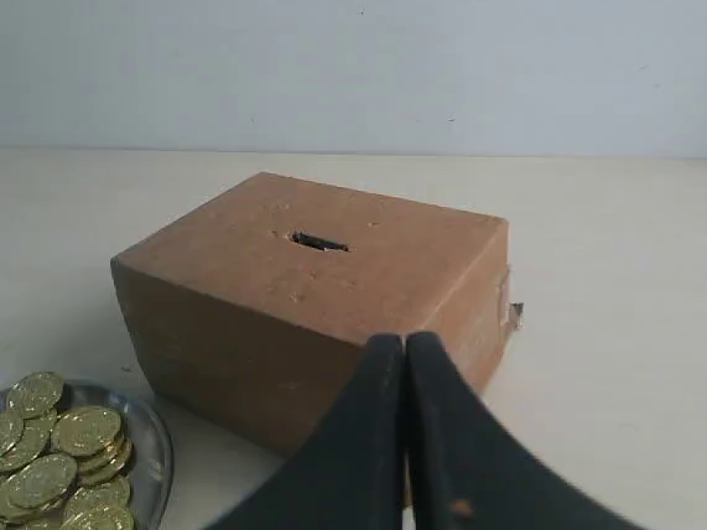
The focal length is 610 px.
> Would swinging the camera right bring the plate at (x=159, y=462) closer to the middle of the image?
no
> For a person standing where the camera is and facing the same way, which hand, right or left, is farther from the plate at (x=159, y=462)?
right
